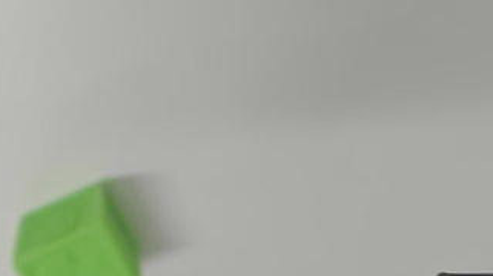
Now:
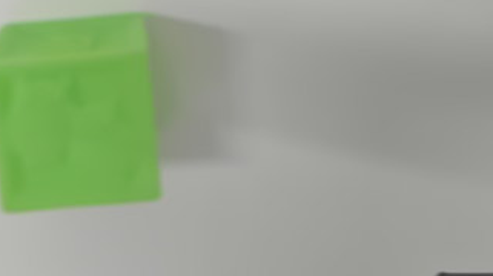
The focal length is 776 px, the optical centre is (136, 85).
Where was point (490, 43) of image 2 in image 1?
[323, 126]
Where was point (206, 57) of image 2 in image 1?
[151, 193]
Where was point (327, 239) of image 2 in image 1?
[273, 275]
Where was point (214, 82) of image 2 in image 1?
[161, 205]
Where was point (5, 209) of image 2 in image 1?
out of view
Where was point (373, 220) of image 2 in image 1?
[297, 253]
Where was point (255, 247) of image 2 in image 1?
out of view
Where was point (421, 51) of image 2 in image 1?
[282, 145]
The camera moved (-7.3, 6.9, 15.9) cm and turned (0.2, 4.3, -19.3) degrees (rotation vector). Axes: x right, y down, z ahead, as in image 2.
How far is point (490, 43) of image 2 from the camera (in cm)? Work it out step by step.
In image 1: (323, 126)
Lens distortion: small
Without the rotation = (323, 126) rotated by (-0.2, -4.3, 19.3) degrees = (239, 177)
Parallax in x = 239 − 490 = -251 px
Pixels from centre = 239 − 136 = 103 px
Depth = (focal length × move right − pixels from centre × move ahead) ÷ parallax = (776 × (-7.3) − 103 × 15.9) ÷ (-251) = (-5664.8 − 1637.7) ÷ (-251) = -7302.5 ÷ (-251) = 29.1 cm
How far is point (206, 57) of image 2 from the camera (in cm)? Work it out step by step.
In image 1: (151, 193)
Lens distortion: small
Without the rotation = (151, 193) rotated by (-0.2, -4.3, 19.3) degrees = (57, 185)
Parallax in x = 57 − 206 = -149 px
Pixels from centre = 57 − 136 = -79 px
Depth = (focal length × move right − pixels from centre × move ahead) ÷ parallax = (776 × (-7.3) − (-79) × 15.9) ÷ (-149) = (-5664.8 − (-1256.1)) ÷ (-149) = -4408.7 ÷ (-149) = 29.6 cm
